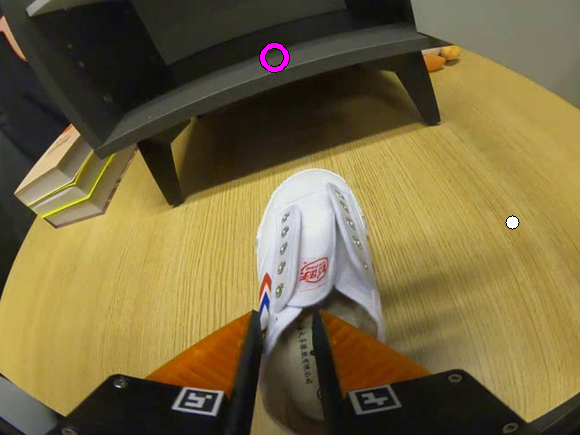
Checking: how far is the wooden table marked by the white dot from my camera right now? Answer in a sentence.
The camera is separated from the wooden table marked by the white dot by 16.8 centimetres.
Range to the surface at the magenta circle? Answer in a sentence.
In camera coordinates, the surface at the magenta circle has a depth of 22.6 centimetres.
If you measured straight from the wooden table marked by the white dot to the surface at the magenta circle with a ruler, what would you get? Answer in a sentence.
The distance of the wooden table marked by the white dot from the surface at the magenta circle is about 25.5 centimetres.
